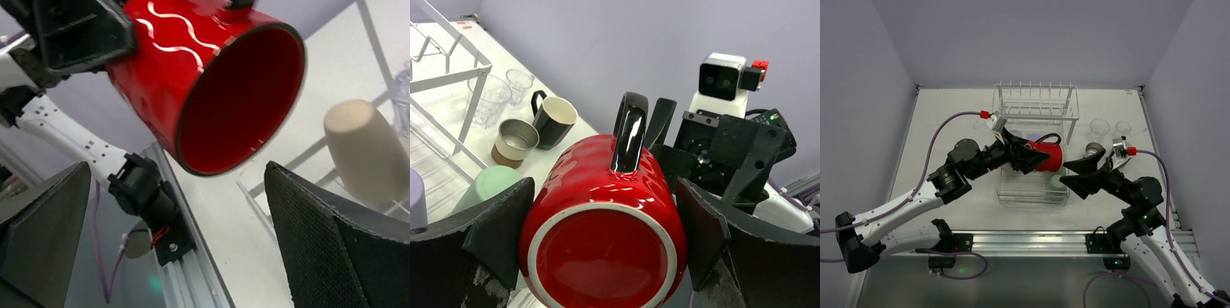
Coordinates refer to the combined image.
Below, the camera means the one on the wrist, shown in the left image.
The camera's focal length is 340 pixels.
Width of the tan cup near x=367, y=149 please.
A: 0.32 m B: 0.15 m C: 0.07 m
C
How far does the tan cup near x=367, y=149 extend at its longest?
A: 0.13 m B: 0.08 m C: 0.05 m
A
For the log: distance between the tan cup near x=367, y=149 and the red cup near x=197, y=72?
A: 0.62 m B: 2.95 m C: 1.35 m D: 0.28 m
D
